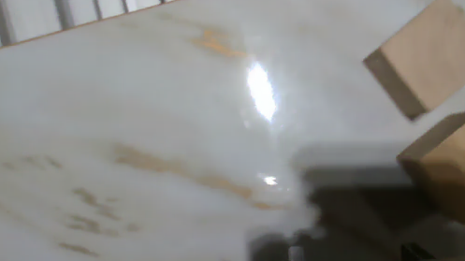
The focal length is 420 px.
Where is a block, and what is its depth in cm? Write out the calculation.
Pixel: (428, 60)
Edge pixels: (404, 27), (456, 90)
Size in pixels = sqrt((456 - 404)^2 + (90 - 27)^2) = 82 px
Physical size ≈ 4.7 cm
Depth = focal length * physical size / size in pixels = 420 * 4.7 / 82 = 24.1 cm
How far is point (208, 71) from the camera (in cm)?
29.8
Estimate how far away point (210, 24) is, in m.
0.30
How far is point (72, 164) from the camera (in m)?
0.30
